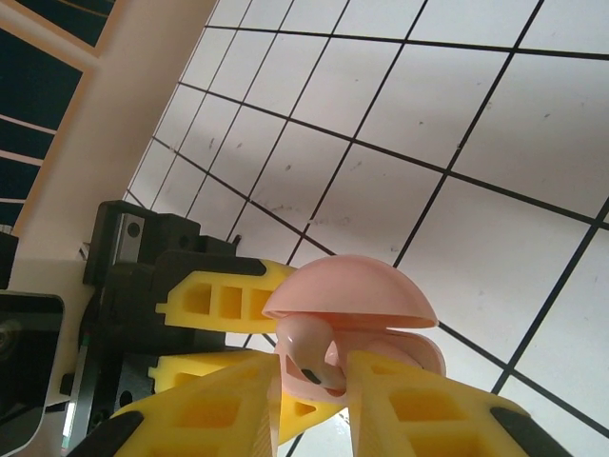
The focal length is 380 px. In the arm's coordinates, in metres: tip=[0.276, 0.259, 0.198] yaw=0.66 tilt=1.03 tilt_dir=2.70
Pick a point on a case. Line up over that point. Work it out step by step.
Case: pixel (347, 290)
Going straight down, the gripper lands at: (320, 371)
Gap right in the picture ~ 0.010 m
Gap up in the picture ~ 0.019 m
Picture right, in the arm's axes = (cos(yaw), sin(yaw)) = (cos(0.66), sin(0.66)) = (0.790, 0.613)
Picture up, in the arm's axes = (-sin(yaw), cos(yaw)) = (-0.613, 0.790)
Move = gap right * picture right + gap up * picture up = 0.010 * (0.790, 0.613) + 0.019 * (-0.613, 0.790) = (-0.004, 0.021) m
Goal = tip + move = (0.276, 0.259) + (-0.004, 0.021) = (0.272, 0.280) m
Distance to move = sqrt((-0.004)**2 + 0.021**2) = 0.021 m
Lined up already (within 0.02 m)? 0.021 >= 0.02, so no
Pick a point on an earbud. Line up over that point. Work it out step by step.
Earbud: pixel (306, 351)
Going straight down, the gripper lands at: (320, 371)
Gap right in the picture ~ -0.003 m
Gap up in the picture ~ 0.005 m
Picture right, in the arm's axes = (cos(yaw), sin(yaw)) = (cos(0.66), sin(0.66)) = (0.790, 0.613)
Picture up, in the arm's axes = (-sin(yaw), cos(yaw)) = (-0.613, 0.790)
Move = gap right * picture right + gap up * picture up = -0.003 * (0.790, 0.613) + 0.005 * (-0.613, 0.790) = (-0.005, 0.002) m
Goal = tip + move = (0.276, 0.259) + (-0.005, 0.002) = (0.271, 0.261) m
Distance to move = sqrt((-0.005)**2 + 0.002**2) = 0.005 m
Lined up already (within 0.02 m)? 0.005 < 0.02, so yes
